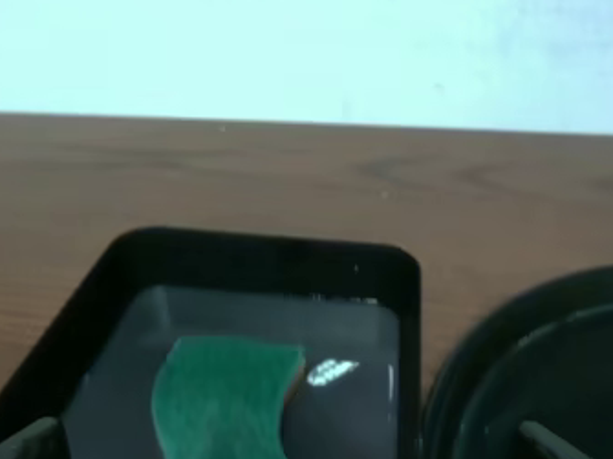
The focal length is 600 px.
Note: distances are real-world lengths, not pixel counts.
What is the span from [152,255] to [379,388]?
0.165 m

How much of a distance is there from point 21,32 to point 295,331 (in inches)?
18.32

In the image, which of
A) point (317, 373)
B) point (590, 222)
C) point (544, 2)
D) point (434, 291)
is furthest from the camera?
point (544, 2)

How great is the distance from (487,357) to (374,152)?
27.9 cm

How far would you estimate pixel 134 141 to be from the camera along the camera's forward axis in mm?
592

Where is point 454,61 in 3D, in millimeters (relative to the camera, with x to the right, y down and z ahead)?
(137, -156, 560)

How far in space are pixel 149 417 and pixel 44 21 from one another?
0.462 m

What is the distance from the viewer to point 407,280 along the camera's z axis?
35.0 cm

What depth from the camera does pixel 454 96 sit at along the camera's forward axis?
1.901ft

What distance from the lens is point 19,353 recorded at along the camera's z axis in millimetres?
340

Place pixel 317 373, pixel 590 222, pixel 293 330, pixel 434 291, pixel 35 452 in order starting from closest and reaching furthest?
pixel 35 452 < pixel 317 373 < pixel 293 330 < pixel 434 291 < pixel 590 222

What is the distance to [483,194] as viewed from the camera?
1.610 ft

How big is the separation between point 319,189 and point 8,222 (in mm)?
253

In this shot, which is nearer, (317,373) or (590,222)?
(317,373)

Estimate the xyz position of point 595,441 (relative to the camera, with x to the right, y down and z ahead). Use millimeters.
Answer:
(137, 101, 283)

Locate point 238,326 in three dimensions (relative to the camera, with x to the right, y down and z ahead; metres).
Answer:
(-0.041, 0.059, 0.357)

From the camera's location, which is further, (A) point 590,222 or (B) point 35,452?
(A) point 590,222

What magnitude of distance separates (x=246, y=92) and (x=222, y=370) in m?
0.374

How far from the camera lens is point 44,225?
1.506 feet

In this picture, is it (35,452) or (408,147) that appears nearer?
(35,452)

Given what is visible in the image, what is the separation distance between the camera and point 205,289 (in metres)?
0.387

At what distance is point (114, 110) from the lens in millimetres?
637

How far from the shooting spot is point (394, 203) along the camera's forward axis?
18.95 inches
